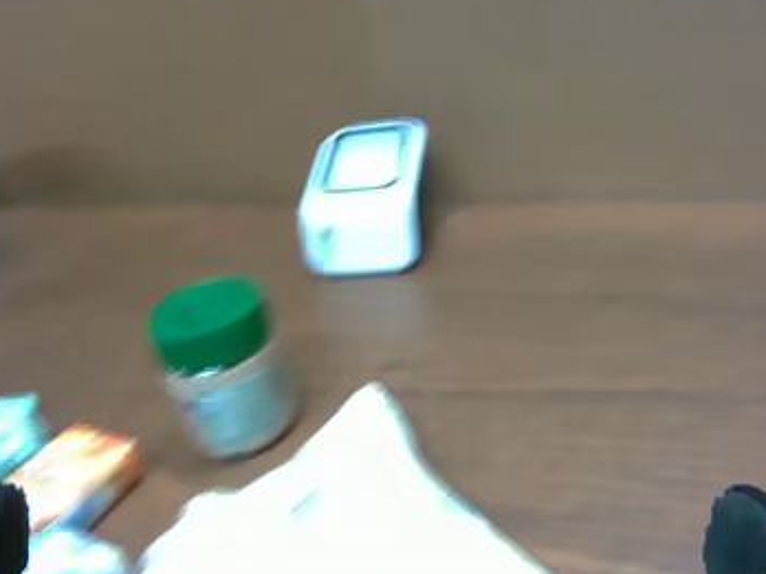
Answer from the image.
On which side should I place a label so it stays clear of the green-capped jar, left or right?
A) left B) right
B

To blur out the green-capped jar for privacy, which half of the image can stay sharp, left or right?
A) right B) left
A

